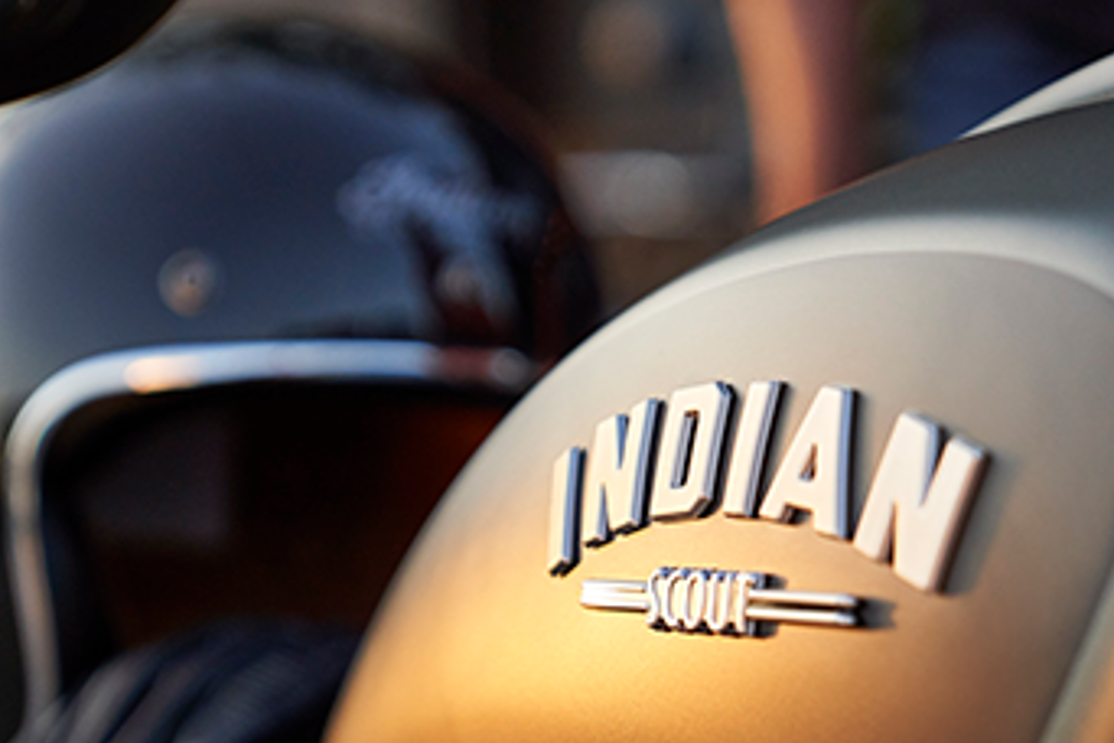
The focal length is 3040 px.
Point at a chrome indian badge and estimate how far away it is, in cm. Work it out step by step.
Position in the image: (799, 487)
Edge pixels: (558, 467), (975, 487)
Apparent span = sqrt((975 - 558)^2 + (487 - 467)^2) = 417 px
True span: about 11.8 cm
Distance = focal length * true span / apparent span = 3040 * 11.8 / 417 = 86.0 cm
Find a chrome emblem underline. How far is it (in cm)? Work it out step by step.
Position in the image: (721, 601)
Edge pixels: (581, 591), (858, 611)
Apparent span = sqrt((858 - 581)^2 + (611 - 591)^2) = 278 px
True span: about 7.8 cm
Distance = focal length * true span / apparent span = 3040 * 7.8 / 278 = 85.3 cm
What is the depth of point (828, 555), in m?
0.835
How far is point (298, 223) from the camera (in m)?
1.494
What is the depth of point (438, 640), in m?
0.942
